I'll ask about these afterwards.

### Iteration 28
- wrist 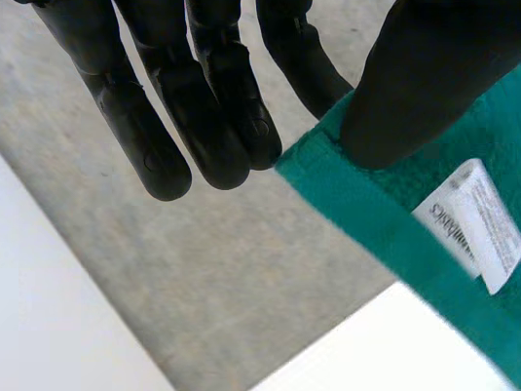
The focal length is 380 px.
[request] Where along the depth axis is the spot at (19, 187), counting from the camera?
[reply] about 0.657 meters
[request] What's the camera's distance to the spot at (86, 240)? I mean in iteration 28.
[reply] about 0.681 meters
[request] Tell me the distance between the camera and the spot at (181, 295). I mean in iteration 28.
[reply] about 0.693 meters

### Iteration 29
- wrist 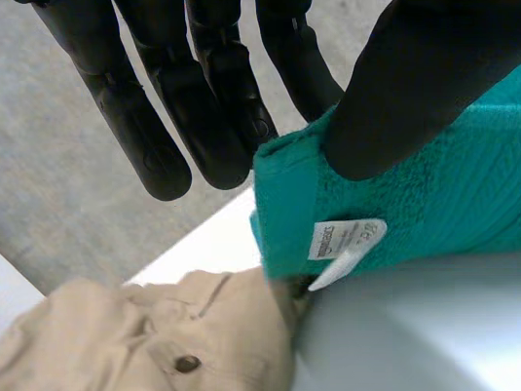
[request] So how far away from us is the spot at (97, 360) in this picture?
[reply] about 0.289 meters
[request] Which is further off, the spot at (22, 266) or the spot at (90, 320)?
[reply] the spot at (22, 266)
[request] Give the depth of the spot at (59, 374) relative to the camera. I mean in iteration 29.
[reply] about 0.314 meters

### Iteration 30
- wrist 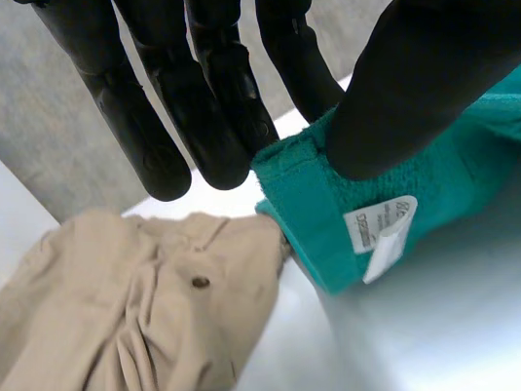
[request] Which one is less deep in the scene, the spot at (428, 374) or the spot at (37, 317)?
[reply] the spot at (428, 374)
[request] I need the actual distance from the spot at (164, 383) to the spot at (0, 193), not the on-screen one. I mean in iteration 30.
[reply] about 0.466 meters

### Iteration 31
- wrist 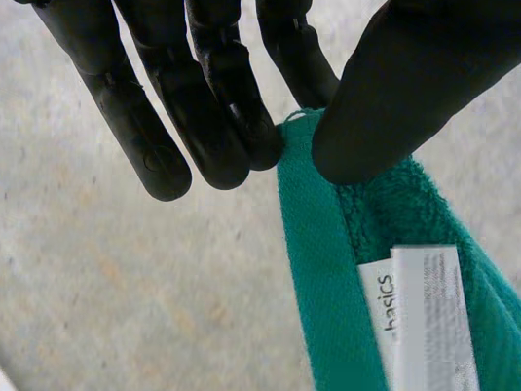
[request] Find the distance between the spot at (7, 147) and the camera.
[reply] about 0.688 meters
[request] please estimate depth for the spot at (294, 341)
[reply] about 0.655 meters
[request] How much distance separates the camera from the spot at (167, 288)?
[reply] about 0.662 meters
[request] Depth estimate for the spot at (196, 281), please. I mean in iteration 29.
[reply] about 0.372 meters
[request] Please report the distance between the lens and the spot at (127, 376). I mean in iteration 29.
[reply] about 0.220 meters
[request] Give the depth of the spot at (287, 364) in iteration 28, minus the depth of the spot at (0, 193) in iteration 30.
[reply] 0.135 meters
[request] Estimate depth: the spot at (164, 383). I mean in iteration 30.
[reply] about 0.246 meters
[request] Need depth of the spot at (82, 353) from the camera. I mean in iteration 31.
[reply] about 0.637 meters
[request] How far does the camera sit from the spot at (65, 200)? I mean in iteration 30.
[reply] about 0.679 meters
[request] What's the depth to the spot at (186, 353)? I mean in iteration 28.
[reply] about 0.698 meters
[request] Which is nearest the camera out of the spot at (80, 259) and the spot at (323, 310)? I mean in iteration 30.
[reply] the spot at (323, 310)
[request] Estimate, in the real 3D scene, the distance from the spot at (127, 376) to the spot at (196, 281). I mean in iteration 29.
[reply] about 0.154 meters
